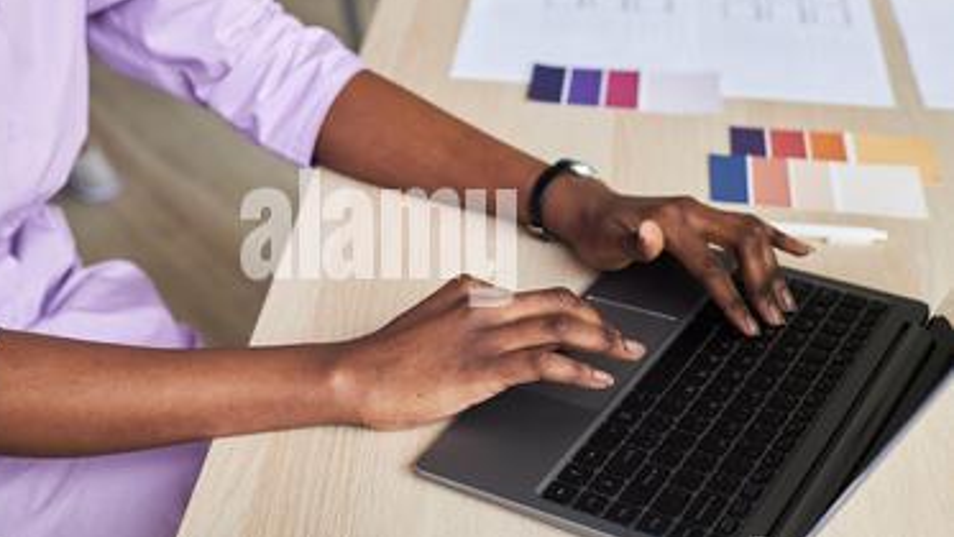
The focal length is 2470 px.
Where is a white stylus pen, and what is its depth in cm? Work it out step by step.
Pixel: (835, 233)
Edge pixels: (776, 223), (888, 239)
Apparent size = sqrt((888 - 776)**2 + (239 - 223)**2) = 113 px
Physical size ~ 8.9 cm
Depth = focal length * physical size / apparent size = 2470 * 8.9 / 113 = 194.5 cm
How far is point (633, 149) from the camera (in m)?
2.085
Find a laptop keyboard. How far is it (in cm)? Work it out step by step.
Pixel: (714, 423)
Edge pixels: (599, 517), (873, 300)
Apparent size = sqrt((873 - 599)**2 + (517 - 300)**2) = 350 px
Physical size ~ 24.3 cm
Depth = focal length * physical size / apparent size = 2470 * 24.3 / 350 = 171.5 cm
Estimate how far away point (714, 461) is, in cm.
167.7
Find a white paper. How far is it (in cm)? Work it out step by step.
Pixel: (676, 29)
Edge pixels: (471, 8), (881, 44)
Apparent size = sqrt((881 - 471)**2 + (44 - 8)**2) = 412 px
Physical size ~ 37.9 cm
Depth = focal length * physical size / apparent size = 2470 * 37.9 / 412 = 227.2 cm
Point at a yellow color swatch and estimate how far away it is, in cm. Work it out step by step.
Pixel: (899, 154)
Edge pixels: (852, 139), (939, 164)
Apparent size = sqrt((939 - 852)**2 + (164 - 139)**2) = 91 px
Physical size ~ 7.6 cm
Depth = focal length * physical size / apparent size = 2470 * 7.6 / 91 = 206.3 cm
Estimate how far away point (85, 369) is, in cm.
177.0
